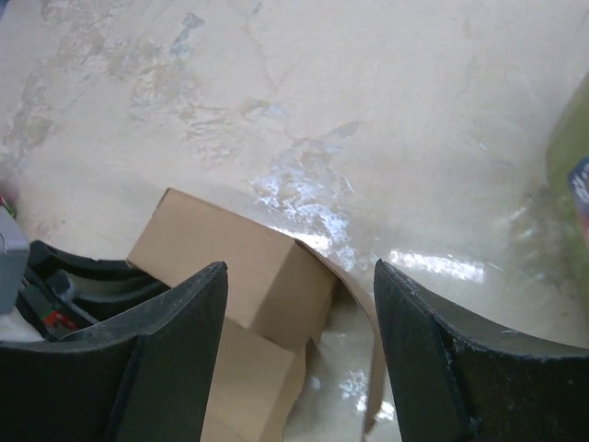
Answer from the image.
the spot at pixel <19, 198> depth from viewpoint - 44.0 cm.
distance from camera to the spot at pixel <186, 114> - 39.3 cm.
the spot at pixel <33, 222> behind the spot at pixel <206, 251> (depth) - 19.9 cm.
